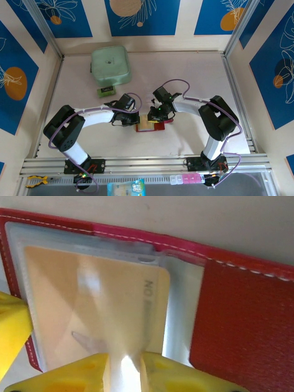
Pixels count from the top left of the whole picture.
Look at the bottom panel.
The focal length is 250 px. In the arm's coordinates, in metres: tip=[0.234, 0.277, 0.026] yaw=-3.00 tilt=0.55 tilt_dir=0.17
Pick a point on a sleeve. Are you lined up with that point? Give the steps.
Sleeve: at (180, 308)
Going straight down, the gripper lands at: (132, 357)
Gap right in the picture ≈ 0.015 m
Gap up in the picture ≈ 0.026 m
Picture right, in the arm's axes = (cos(yaw), sin(yaw)) = (cos(-3.00), sin(-3.00)) = (-0.990, -0.141)
Picture up, in the arm's axes = (-sin(yaw), cos(yaw)) = (0.141, -0.990)
Move = gap right × picture right + gap up × picture up = 0.015 × (-0.990, -0.141) + 0.026 × (0.141, -0.990) = (-0.011, -0.028) m
Goal = tip + move = (0.234, 0.277) + (-0.011, -0.028) = (0.223, 0.249) m
Distance to move = √((-0.011)² + (-0.028)²) = 0.030 m
Lined up (within 0.02 m)? 0.030 ≥ 0.02, so no
